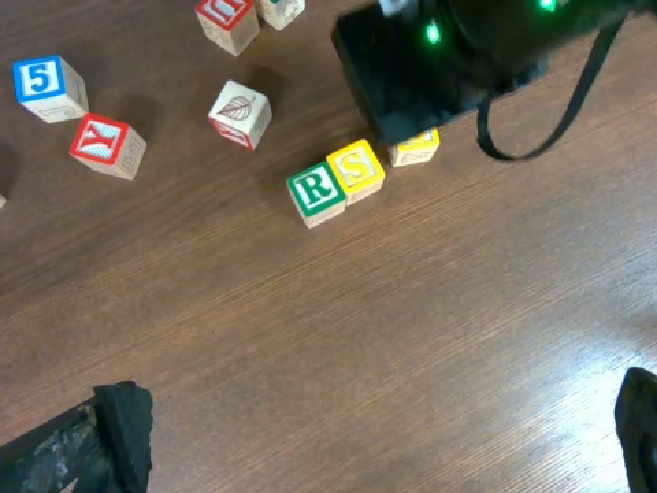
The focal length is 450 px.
(1) What three-part shift, in the hand's frame, reaches the blue-lettered cube located at <48, 82>? Use mm. No need to be exact.
Solution: 212 mm left / 42 mm up / 237 mm forward.
(2) distance left right from fingers to the green-lettered cube located at <312, 186>? Use mm. No need to be exact.
Solution: 37 mm left.
(3) Would a 100 mm advance of the TCP along its approach vector fall short of the green-lettered cube located at <312, 186>? True or false?
Solution: True.
(4) Estimate how much forward motion is left before the fingertips come level with the yellow-faced cube located at <359, 171>. Use mm. No need to be exact.
Solution: 217 mm.
